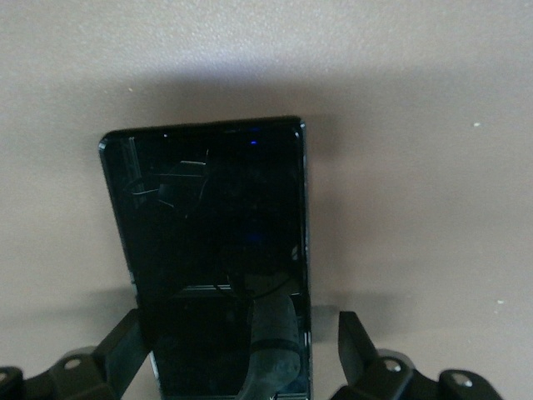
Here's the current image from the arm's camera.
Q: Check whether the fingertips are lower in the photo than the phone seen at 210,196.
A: yes
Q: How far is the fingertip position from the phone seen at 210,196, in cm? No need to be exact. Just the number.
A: 8
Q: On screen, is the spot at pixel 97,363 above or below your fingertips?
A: below
